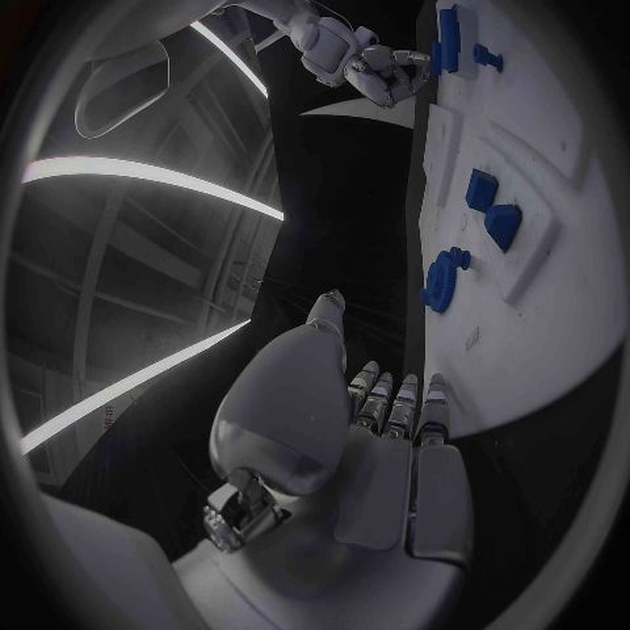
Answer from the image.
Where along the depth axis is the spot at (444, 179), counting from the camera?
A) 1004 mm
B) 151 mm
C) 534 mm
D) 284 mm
B)
